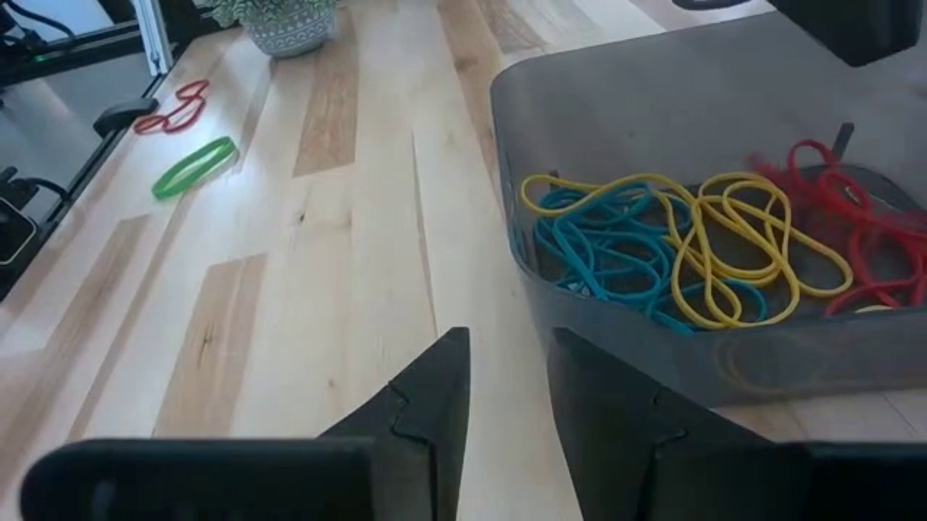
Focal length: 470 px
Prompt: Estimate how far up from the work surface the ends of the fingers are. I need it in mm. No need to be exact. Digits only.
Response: 85

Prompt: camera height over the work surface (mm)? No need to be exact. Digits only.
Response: 178

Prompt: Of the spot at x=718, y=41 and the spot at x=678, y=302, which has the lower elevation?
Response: spot at x=678, y=302

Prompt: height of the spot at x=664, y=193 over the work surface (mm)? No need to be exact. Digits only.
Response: 21

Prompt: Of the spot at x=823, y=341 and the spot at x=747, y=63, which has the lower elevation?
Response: spot at x=823, y=341

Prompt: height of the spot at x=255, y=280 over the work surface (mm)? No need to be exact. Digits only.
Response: 0

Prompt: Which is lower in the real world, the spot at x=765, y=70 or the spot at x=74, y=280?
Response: spot at x=74, y=280

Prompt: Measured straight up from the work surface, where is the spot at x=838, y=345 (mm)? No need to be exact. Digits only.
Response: 42

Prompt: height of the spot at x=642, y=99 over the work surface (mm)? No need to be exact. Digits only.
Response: 65

